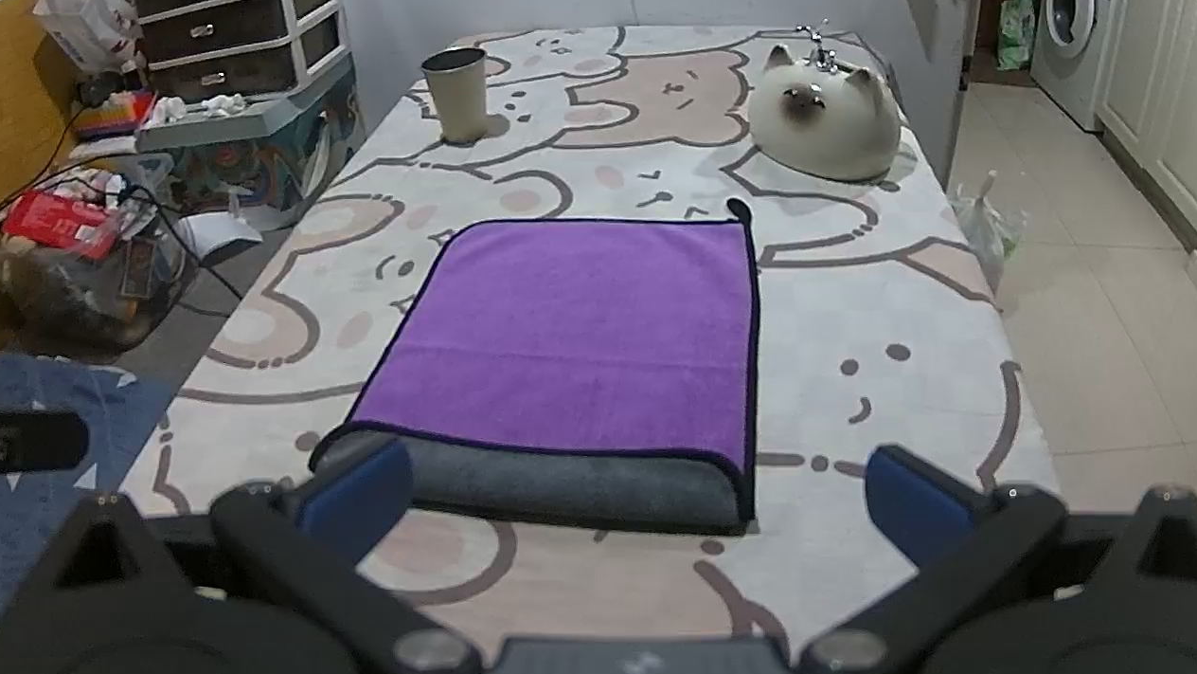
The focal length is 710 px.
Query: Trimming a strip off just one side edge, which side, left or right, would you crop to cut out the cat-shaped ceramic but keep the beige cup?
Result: Right.
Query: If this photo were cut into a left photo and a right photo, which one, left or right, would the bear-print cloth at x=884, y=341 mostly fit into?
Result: Right.
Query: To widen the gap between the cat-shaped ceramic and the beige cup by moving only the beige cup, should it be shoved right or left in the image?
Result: Left.
